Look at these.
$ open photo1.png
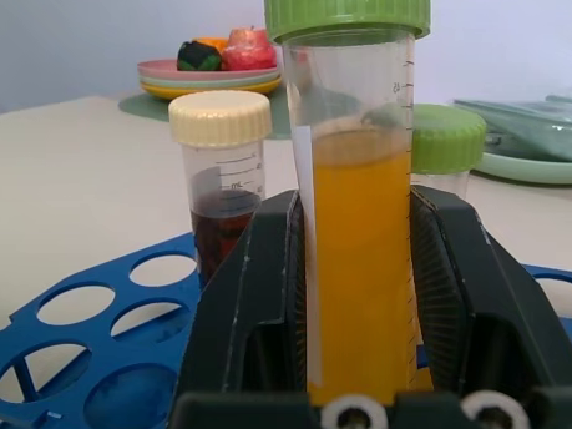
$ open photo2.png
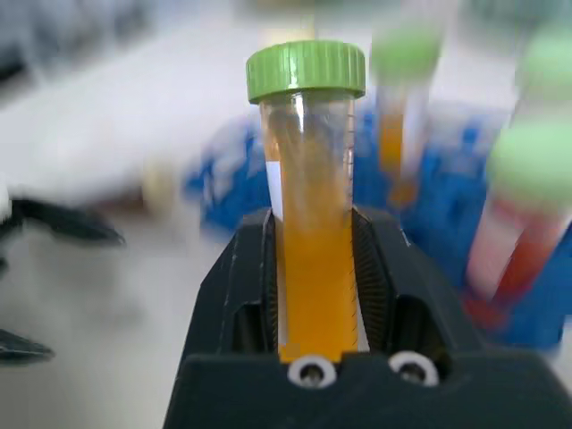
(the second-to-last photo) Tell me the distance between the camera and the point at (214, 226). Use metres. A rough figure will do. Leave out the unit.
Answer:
0.17
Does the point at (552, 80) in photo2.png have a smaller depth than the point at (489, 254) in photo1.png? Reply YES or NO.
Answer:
NO
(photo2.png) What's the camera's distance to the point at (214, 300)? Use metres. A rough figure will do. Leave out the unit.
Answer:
0.07
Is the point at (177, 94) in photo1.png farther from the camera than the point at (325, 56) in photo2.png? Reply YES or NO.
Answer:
YES
